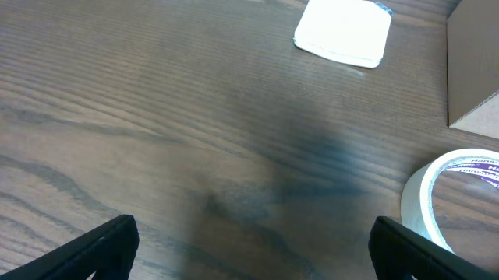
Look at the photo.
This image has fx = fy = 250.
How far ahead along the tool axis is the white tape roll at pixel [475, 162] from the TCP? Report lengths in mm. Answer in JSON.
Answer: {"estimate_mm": 76}
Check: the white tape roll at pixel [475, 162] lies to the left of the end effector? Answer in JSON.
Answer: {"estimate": false}
